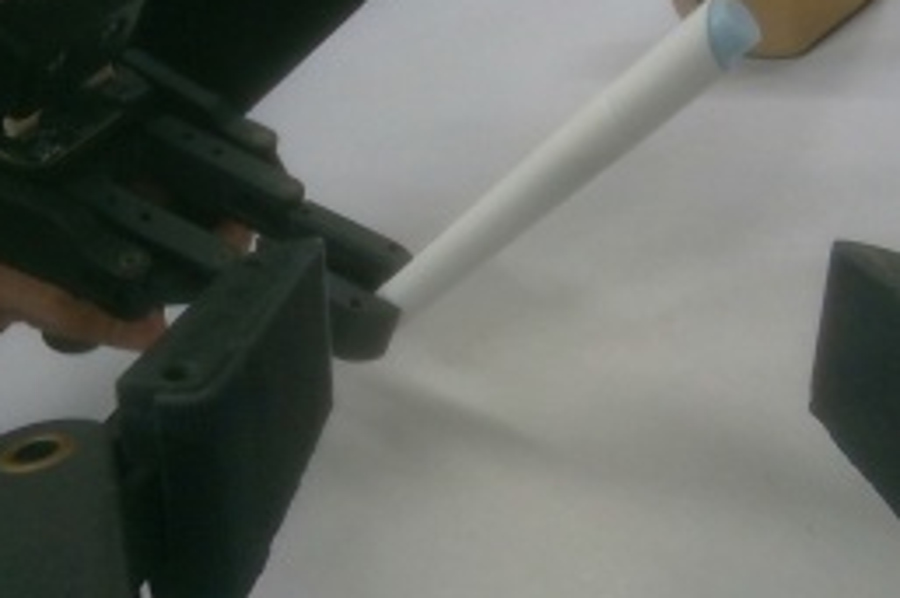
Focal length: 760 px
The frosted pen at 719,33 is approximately 0.5in in width.
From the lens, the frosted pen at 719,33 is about 5.2in away.
